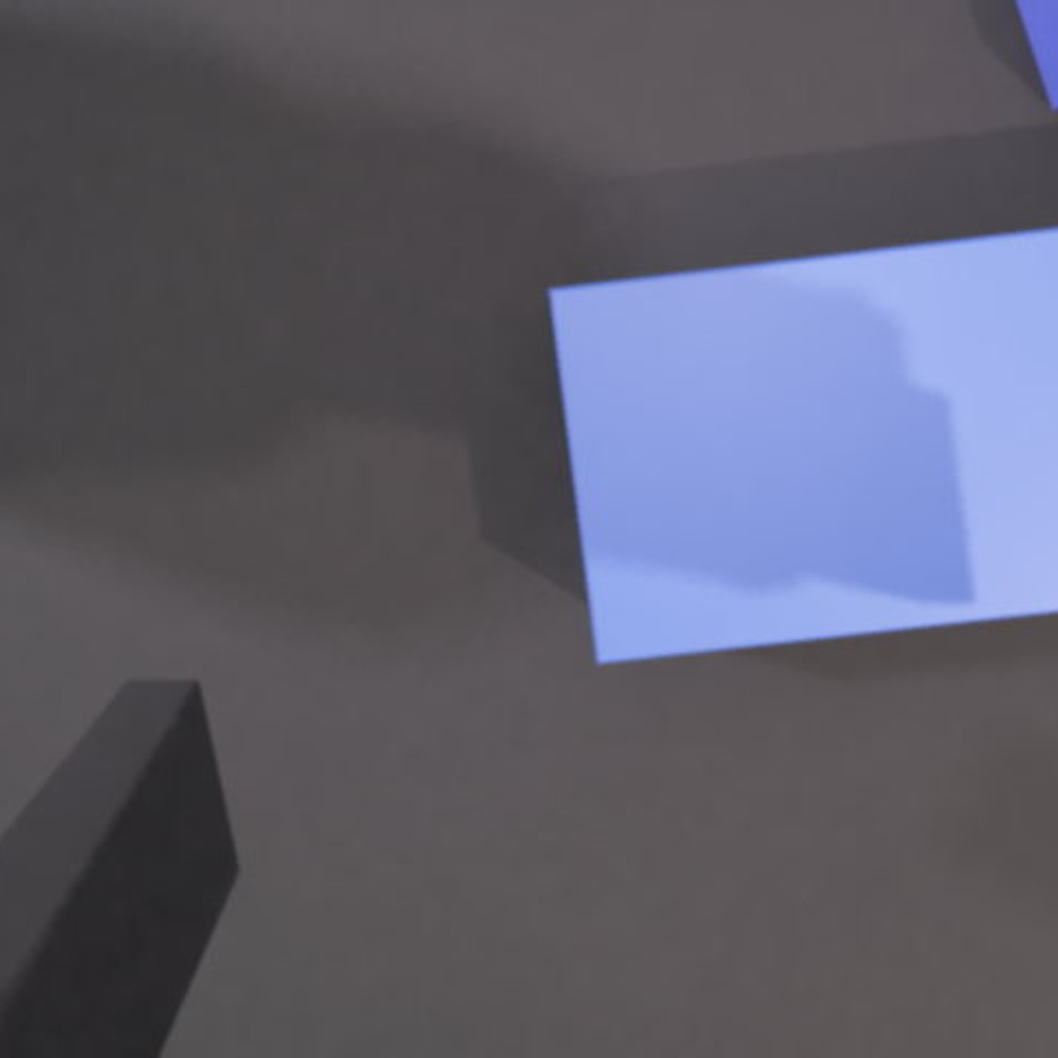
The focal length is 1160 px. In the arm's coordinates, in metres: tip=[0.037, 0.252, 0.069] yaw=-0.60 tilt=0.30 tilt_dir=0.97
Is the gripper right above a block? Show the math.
Block: pixel (962, 428)
Spot straight below the gripper: (712, 605)
Error right in the image ≈ 0.028 m
Error up in the image ≈ 0.029 m
Image right, in the arm's axes = (cos(yaw), sin(yaw)) = (cos(-0.60), sin(-0.60)) = (0.825, -0.565)
Image up, in the arm's axes = (-sin(yaw), cos(yaw)) = (0.565, 0.825)
Move = error right * image right + error up * image up = 0.028 * (0.825, -0.565) + 0.029 * (0.565, 0.825) = (0.039, 0.008) m
Goal = tip + move = (0.037, 0.252) + (0.039, 0.008) = (0.076, 0.260) m
Distance to move = sqrt(0.039^2 + 0.008^2) = 0.040 m
Lined up (within 0.02 m)? 0.040 >= 0.02, so no
